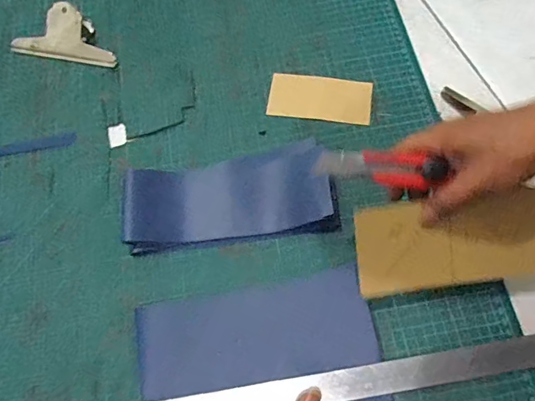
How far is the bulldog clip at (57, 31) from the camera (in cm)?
55.9
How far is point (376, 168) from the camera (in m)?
0.362
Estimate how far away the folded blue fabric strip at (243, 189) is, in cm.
47.2
